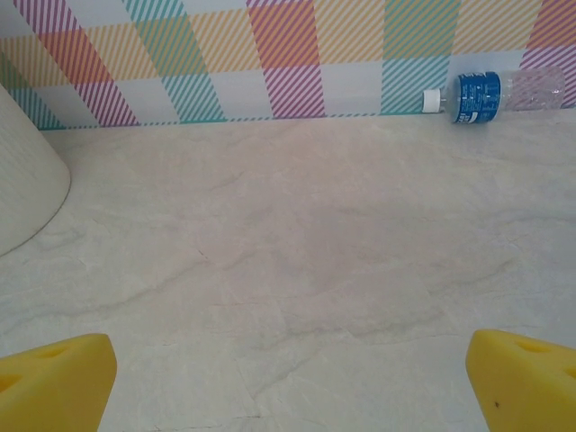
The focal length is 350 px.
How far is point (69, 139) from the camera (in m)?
0.655
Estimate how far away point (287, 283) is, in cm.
39.7
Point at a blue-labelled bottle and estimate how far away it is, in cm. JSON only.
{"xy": [474, 98], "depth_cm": 44.7}
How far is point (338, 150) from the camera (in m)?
0.508
